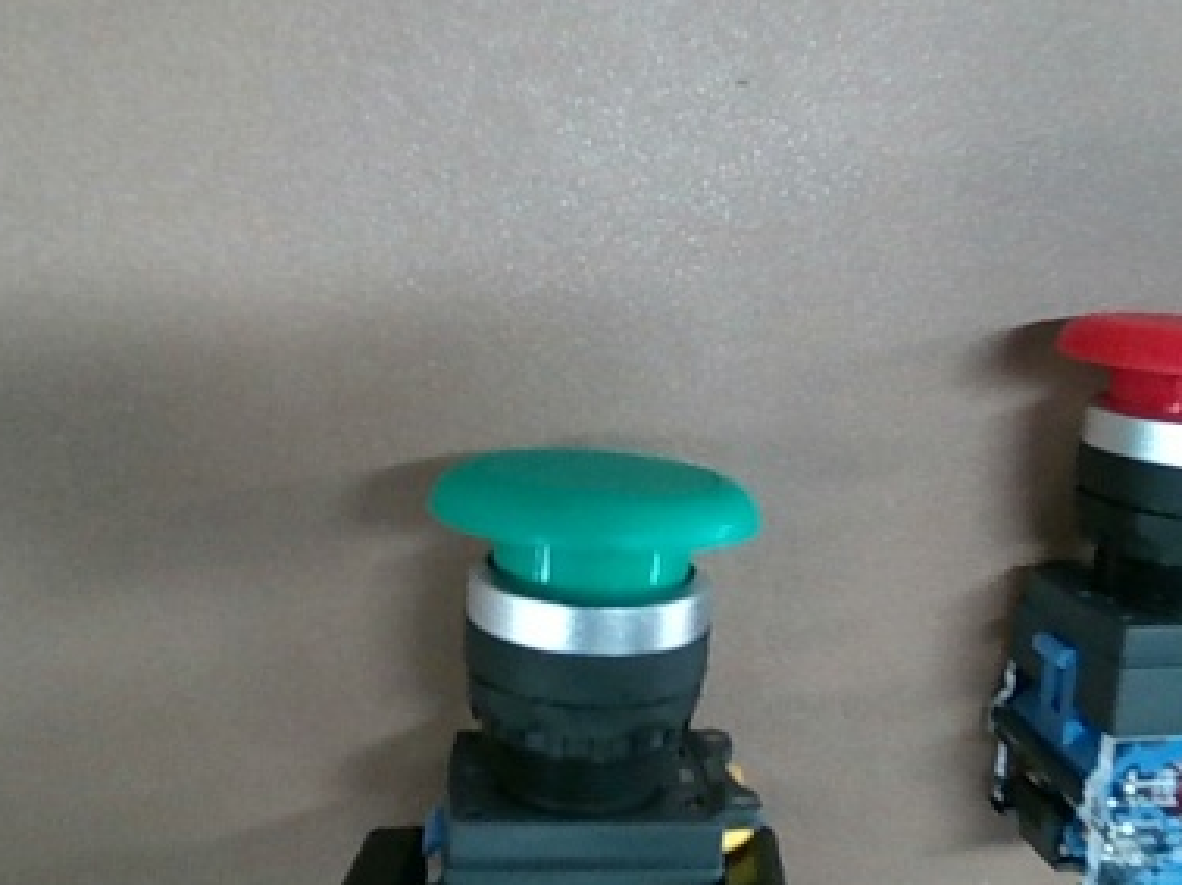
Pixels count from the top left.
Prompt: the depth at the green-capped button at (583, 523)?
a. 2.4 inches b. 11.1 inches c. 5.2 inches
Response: c

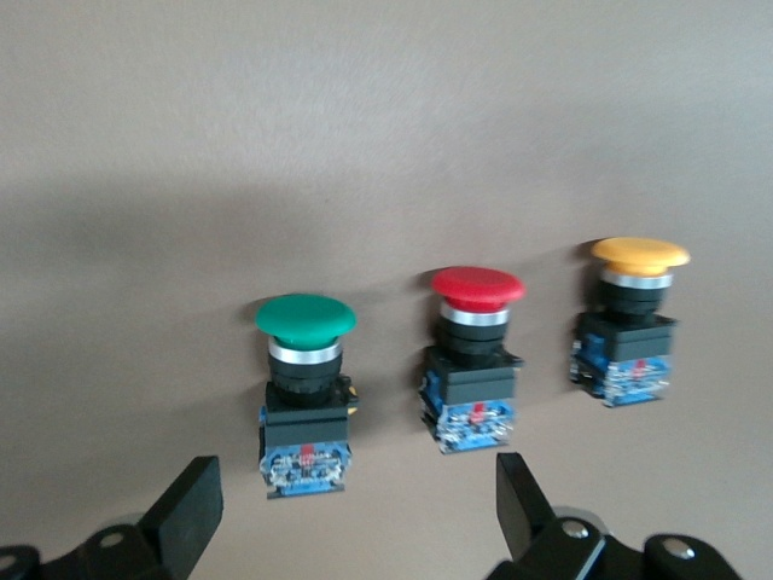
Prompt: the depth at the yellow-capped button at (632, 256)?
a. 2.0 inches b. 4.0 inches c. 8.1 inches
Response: c

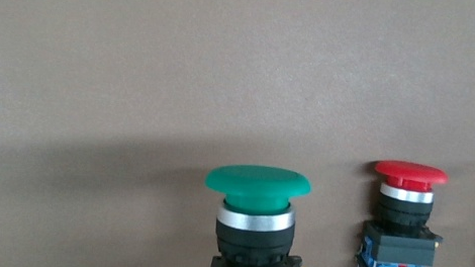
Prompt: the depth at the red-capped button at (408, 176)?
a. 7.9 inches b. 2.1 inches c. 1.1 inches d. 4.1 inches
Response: a

